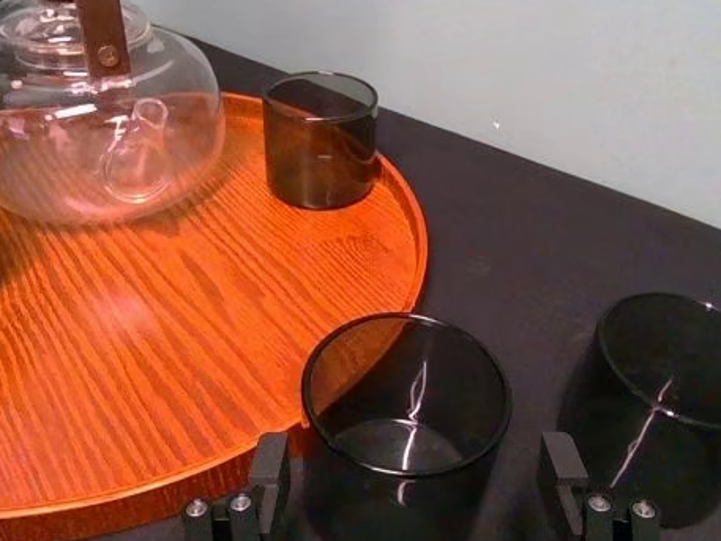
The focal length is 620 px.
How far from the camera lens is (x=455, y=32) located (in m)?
0.442

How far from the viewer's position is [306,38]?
1.738 feet

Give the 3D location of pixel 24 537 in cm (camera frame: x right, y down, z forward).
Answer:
(-10.8, 8.6, 20.6)

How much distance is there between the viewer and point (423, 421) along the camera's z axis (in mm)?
251

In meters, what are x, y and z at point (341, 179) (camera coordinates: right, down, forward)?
(-0.011, -0.052, 0.357)

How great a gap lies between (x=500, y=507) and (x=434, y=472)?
0.068m

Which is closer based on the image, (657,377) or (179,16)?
(657,377)

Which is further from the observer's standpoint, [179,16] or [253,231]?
[179,16]

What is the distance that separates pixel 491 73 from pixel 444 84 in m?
0.041

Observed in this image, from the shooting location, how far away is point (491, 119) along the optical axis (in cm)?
45.7

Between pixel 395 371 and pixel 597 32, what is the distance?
0.900ft

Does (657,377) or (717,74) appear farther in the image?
(717,74)

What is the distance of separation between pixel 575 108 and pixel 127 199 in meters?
0.290

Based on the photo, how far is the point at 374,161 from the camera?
37.4 centimetres

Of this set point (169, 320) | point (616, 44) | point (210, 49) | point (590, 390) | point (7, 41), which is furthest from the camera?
point (210, 49)

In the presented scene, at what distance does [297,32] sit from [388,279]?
1.003 feet

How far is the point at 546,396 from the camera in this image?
26.6 centimetres

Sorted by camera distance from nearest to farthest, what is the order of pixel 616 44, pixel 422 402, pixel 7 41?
pixel 422 402
pixel 7 41
pixel 616 44

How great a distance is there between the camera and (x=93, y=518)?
0.206m

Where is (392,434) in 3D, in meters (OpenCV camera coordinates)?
(0.013, 0.066, 0.249)

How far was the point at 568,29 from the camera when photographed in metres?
0.392

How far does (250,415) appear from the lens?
0.250 metres

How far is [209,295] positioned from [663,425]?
208mm
